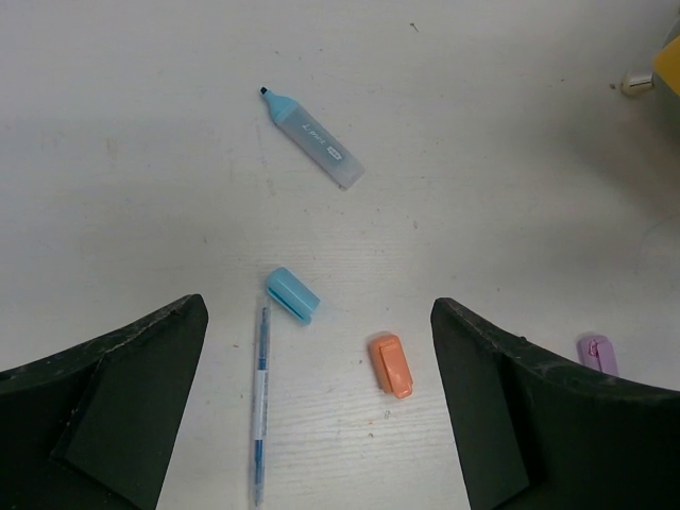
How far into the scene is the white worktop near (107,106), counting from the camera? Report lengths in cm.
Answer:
30.8 centimeters.
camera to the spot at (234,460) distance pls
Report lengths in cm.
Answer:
29.4 centimeters.
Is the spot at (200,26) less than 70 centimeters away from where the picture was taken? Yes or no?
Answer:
Yes.
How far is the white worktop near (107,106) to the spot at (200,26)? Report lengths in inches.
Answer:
3.8 inches.
